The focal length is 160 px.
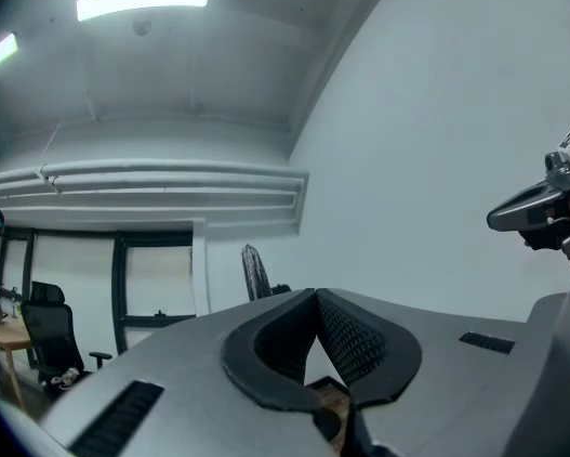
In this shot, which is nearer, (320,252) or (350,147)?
(350,147)

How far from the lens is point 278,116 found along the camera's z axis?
80.85 inches

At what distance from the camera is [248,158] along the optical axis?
1780 millimetres

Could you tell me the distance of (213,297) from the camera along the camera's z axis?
1.388m

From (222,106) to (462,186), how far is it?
99.04 inches

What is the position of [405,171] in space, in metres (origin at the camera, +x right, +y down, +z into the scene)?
(0.535, -0.250, 0.585)

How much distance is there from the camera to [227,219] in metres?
1.651

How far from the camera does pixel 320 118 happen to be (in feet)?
3.921

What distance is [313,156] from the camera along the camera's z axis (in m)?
1.373

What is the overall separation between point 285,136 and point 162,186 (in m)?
1.620

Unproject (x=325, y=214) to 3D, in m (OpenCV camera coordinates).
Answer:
(0.314, -0.105, 1.257)

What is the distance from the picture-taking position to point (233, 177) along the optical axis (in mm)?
1374

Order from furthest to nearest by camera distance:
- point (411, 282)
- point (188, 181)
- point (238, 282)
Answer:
point (238, 282) → point (188, 181) → point (411, 282)

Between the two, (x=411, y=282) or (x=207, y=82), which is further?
(x=207, y=82)

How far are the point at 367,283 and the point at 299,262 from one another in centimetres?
89.1

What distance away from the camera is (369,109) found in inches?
27.99

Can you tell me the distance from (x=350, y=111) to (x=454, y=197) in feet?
2.732

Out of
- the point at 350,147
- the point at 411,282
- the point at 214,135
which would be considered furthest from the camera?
the point at 214,135

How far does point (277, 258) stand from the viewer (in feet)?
5.457

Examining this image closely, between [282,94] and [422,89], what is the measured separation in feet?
6.151

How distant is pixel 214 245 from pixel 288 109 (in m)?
1.981

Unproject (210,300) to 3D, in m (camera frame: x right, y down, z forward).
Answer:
(-0.659, 0.631, 1.371)
